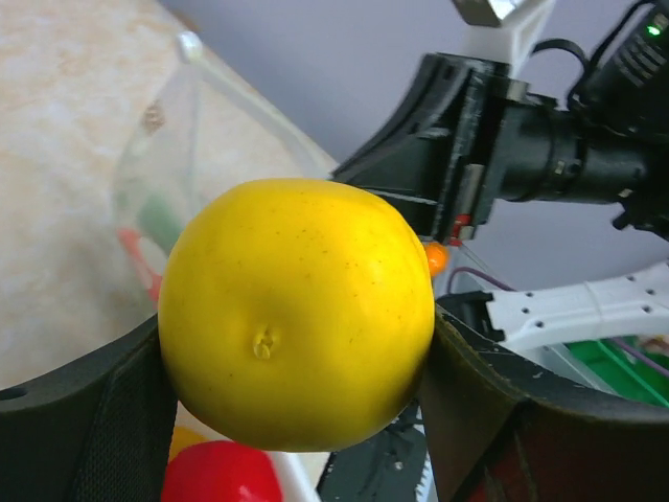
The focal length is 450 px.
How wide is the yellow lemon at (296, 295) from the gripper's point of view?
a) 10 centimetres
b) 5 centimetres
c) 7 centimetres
c)
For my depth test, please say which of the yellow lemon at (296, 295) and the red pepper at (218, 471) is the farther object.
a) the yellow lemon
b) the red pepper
b)
